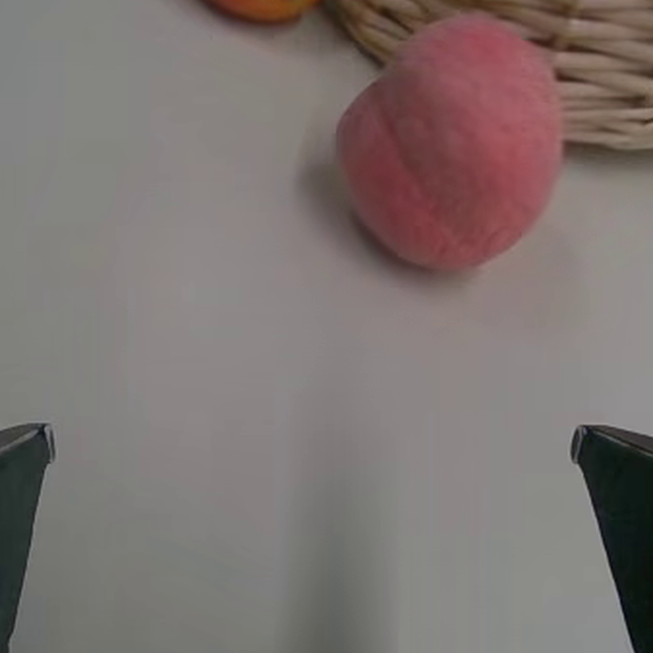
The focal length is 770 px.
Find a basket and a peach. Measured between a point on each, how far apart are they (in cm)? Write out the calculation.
Basket: pixel (621, 12), depth ≈ 22.2 cm
Peach: pixel (453, 143), depth ≈ 19.2 cm
Difference across the image ≈ 7.5 cm
Depth difference = 22.2 - 19.2 = 3.0 cm
Total distance = √(difference across the image² + depth difference²) = √(7.5² + 3.0²) = 8.1 cm
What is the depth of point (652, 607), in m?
0.08
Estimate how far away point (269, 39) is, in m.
0.27
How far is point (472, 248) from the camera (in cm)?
20.5
